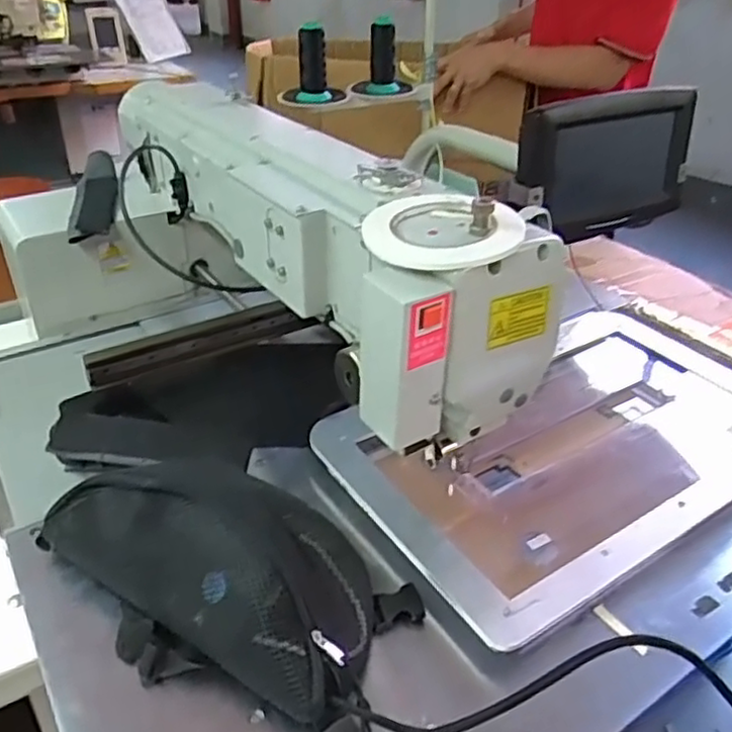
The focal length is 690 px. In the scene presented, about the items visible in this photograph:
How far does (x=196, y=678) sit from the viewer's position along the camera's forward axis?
486 mm

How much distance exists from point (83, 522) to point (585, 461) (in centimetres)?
46.4

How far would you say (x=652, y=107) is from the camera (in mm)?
642

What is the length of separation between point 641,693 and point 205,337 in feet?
1.817

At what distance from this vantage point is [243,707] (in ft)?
1.549

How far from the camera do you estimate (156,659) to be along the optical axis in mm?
475

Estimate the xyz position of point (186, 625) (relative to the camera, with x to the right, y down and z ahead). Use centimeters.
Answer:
(-12.6, 18.1, 48.9)

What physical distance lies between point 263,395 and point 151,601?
384mm

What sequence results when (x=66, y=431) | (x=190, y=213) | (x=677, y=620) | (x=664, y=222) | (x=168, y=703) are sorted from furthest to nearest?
(x=664, y=222)
(x=190, y=213)
(x=66, y=431)
(x=677, y=620)
(x=168, y=703)

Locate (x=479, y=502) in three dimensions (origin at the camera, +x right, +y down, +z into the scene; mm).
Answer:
(100, 120, 612)

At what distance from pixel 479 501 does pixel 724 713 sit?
0.968 meters

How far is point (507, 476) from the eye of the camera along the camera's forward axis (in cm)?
66.3

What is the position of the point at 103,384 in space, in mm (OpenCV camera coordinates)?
(-280, 20, 737)

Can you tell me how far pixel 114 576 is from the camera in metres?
0.522

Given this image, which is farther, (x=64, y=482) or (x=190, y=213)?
(x=190, y=213)

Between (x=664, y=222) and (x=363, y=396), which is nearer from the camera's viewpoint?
(x=363, y=396)

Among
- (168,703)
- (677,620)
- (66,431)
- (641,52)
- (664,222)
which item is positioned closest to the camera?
(168,703)

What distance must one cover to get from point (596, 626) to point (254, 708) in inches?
10.09

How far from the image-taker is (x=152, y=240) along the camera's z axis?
906 mm

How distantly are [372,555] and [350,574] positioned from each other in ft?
0.257

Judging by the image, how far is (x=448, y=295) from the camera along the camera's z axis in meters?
0.468

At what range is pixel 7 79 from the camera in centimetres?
224.5

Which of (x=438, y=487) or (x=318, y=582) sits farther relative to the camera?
(x=438, y=487)
